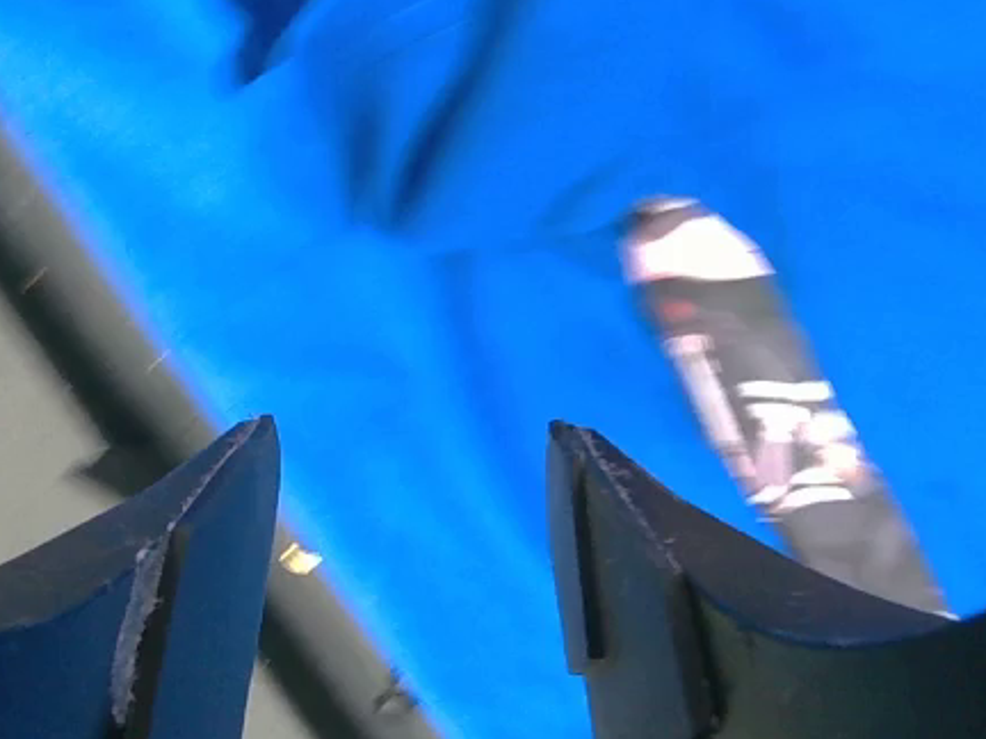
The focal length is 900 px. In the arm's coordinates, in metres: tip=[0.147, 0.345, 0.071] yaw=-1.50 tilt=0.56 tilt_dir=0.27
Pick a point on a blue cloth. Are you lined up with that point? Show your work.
Blue cloth: pixel (348, 65)
Spot straight below the gripper: (447, 346)
Error right in the image ≈ -0.020 m
Error up in the image ≈ 0.060 m
Image right, in the arm's axes = (cos(yaw), sin(yaw)) = (cos(-1.50), sin(-1.50)) = (0.071, -0.997)
Image up, in the arm's axes = (-sin(yaw), cos(yaw)) = (0.997, 0.071)
Move = error right × image right + error up × image up = -0.020 × (0.071, -0.997) + 0.060 × (0.997, 0.071) = (0.058, 0.024) m
Target = tip + move = (0.147, 0.345) + (0.058, 0.024) = (0.205, 0.369) m
Length of the move = √(0.058² + 0.024²) = 0.063 m
Lined up (within 0.02 m)? 0.063 ≥ 0.02, so no
